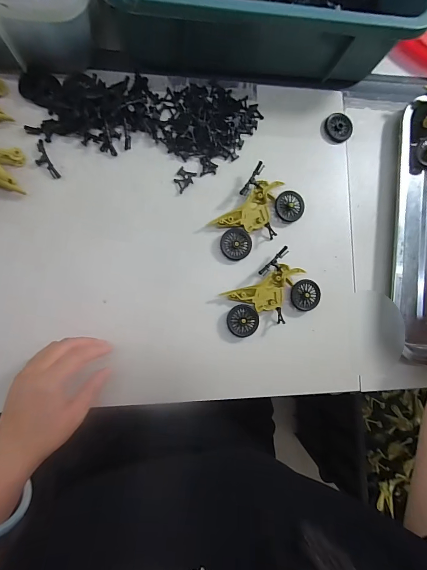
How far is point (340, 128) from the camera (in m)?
0.393
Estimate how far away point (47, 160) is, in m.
0.337
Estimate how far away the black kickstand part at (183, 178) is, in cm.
36.3
